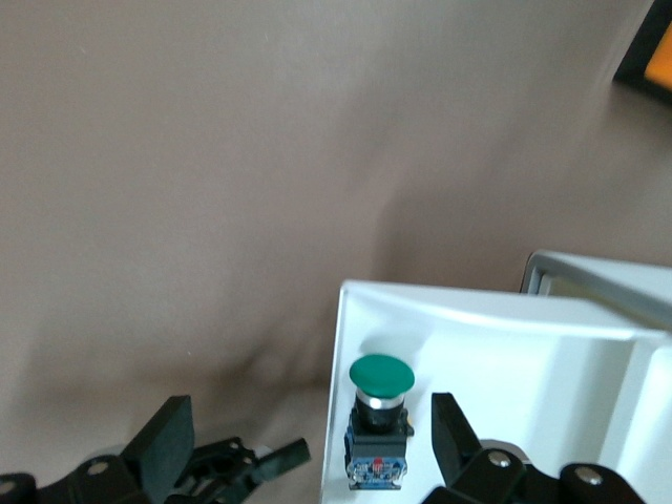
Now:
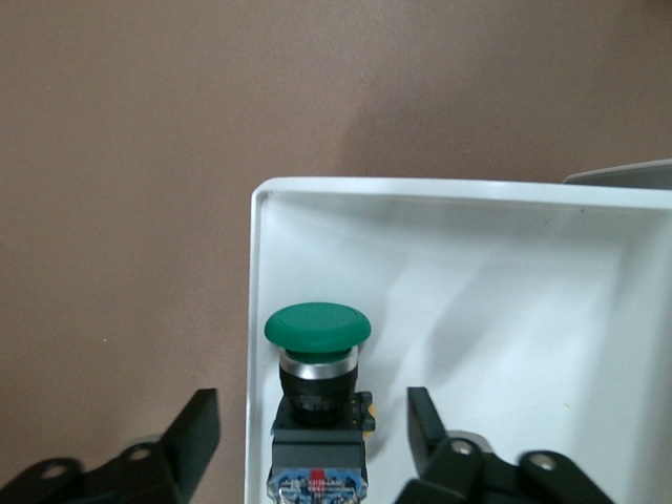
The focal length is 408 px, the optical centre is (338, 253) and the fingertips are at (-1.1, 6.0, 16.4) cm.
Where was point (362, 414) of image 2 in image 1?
[405, 424]
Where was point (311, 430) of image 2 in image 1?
[375, 435]
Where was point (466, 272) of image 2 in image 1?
[472, 338]
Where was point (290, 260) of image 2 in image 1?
[362, 329]
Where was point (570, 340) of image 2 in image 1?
[533, 370]
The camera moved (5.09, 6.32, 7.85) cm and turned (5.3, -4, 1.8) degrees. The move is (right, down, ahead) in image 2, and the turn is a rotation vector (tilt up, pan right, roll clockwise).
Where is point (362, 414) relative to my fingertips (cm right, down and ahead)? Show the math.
Match in image 1: (405, 424)
Lens distortion: small
Without the rotation = (405, 424) rotated by (-5.3, 4, -1.8) degrees = (445, 470)
Shift in x = 445 - 362 = 83 px
Pixels from centre = 445 - 338 = 107 px
Depth = (focal length · move right - pixels from centre · move ahead) / shift = (408 · 5.09 - 107 · 7.85) / 83 = (2076.72 - 839.95) / 83 = 1236.77 / 83 = 14.9 cm
Right of the camera = (x - centre x) · depth / focal length = (362 - 338) · 14.9 / 408 = 0.9 cm
Down from the camera = (y - centre y) · depth / focal length = (414 - 253) · 14.9 / 408 = 5.9 cm
Offset = (right, down, depth) - fingertips = (0.9, 5.9, 14.9) - (-1.1, 6.0, 16.4) = (2.0, -0.1, -1.5) cm
If I closed now, would that point be between the fingertips? yes
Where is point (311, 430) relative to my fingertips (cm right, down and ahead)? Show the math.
Match in image 1: (375, 435)
Lens distortion: small
Without the rotation = (375, 435) rotated by (-5.3, 4, -1.8) degrees = (413, 483)
Shift in x = 413 - 311 = 102 px
Pixels from centre = 413 - 338 = 75 px
Depth = (focal length · move right - pixels from centre · move ahead) / shift = (408 · 5.09 - 75 · 7.85) / 102 = (2076.72 - 588.75) / 102 = 1487.97 / 102 = 14.6 cm
Right of the camera = (x - centre x) · depth / focal length = (311 - 338) · 14.6 / 408 = -1.0 cm
Down from the camera = (y - centre y) · depth / focal length = (430 - 253) · 14.6 / 408 = 6.3 cm
Offset = (right, down, depth) - fingertips = (-1.0, 6.3, 14.6) - (-1.1, 6.0, 16.4) = (0.1, 0.3, -1.8) cm
If I closed now, would that point be between the fingertips? yes
